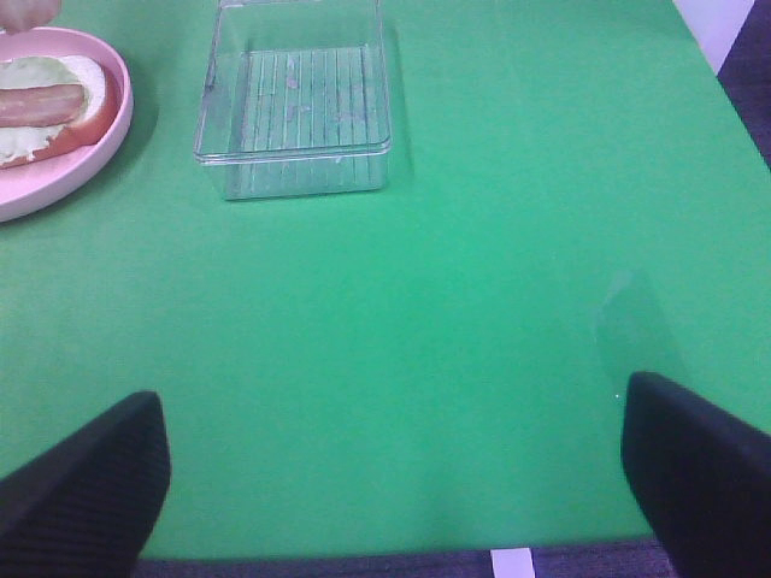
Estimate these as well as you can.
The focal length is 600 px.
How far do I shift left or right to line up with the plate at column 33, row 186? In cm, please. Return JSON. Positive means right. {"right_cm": -25}
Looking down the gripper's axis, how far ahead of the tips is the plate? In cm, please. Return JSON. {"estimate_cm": 33}
